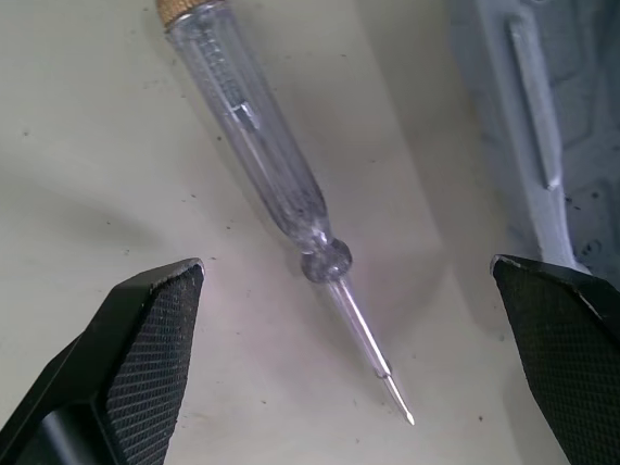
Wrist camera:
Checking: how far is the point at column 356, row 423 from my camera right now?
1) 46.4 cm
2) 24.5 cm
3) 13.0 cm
3) 13.0 cm
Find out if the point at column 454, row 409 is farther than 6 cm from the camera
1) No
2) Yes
2) Yes
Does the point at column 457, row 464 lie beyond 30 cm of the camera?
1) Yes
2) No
2) No
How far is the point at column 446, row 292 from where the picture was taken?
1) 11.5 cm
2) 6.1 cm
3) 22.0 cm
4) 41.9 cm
1) 11.5 cm
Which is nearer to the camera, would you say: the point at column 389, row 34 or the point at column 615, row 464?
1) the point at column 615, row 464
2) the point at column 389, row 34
1) the point at column 615, row 464
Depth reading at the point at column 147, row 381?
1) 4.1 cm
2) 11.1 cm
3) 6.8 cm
3) 6.8 cm
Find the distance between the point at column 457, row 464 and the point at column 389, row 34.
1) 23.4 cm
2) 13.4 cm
2) 13.4 cm
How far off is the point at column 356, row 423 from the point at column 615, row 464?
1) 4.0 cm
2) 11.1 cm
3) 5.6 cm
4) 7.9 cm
4) 7.9 cm
